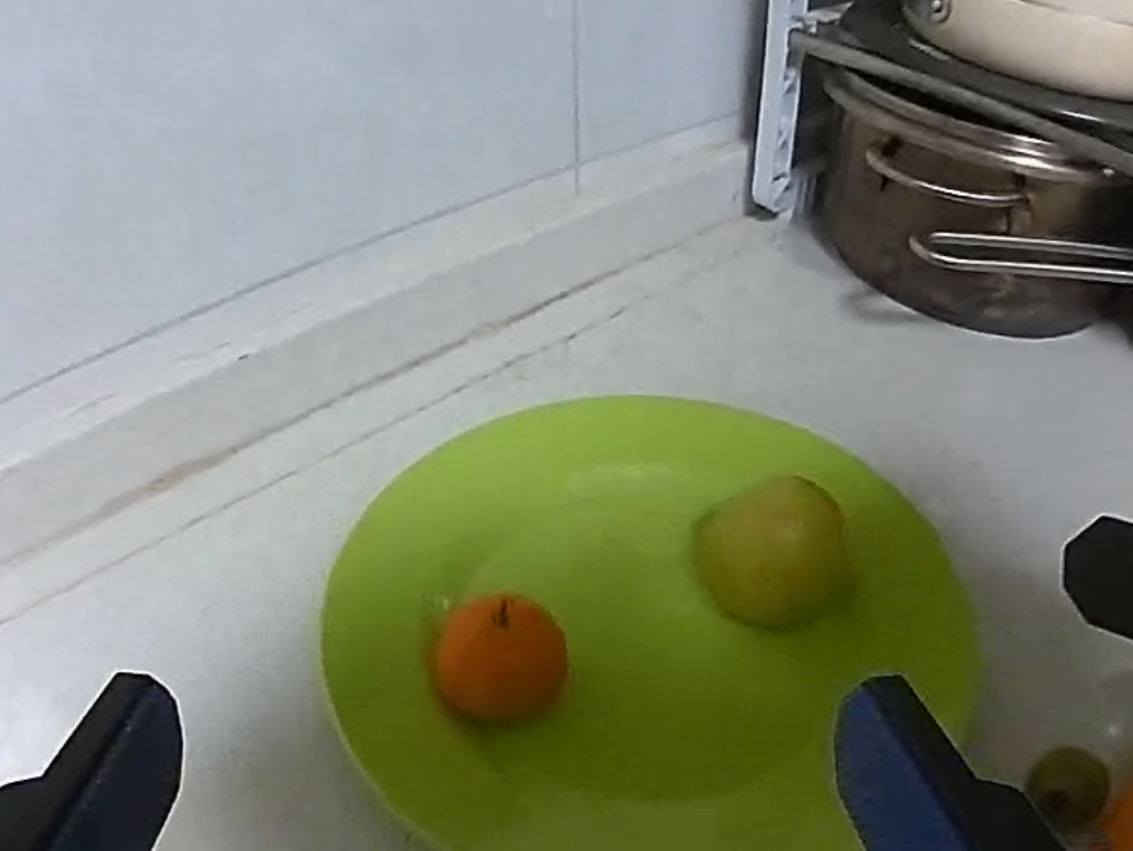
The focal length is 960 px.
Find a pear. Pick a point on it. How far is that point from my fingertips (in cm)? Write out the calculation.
Where the fingertips would meet: at (507, 678), depth ≈ 13.1 cm
Pear: at (770, 550), depth ≈ 29.4 cm
Ahead = object depth − fingertip depth = 29.4 − 13.1 = 16.3 cm
Right of the fingertips ≈ 8.3 cm
Down from the fingertips ≈ 0.4 cm
Total distance = √(ahead² + right² + down²) = √(16.3² + 8.3² + 0.4²) = 18.3 cm
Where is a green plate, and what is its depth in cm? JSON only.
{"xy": [674, 820], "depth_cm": 25.6}
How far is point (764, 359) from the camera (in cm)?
44.5
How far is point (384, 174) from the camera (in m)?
0.404
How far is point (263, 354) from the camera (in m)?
0.392
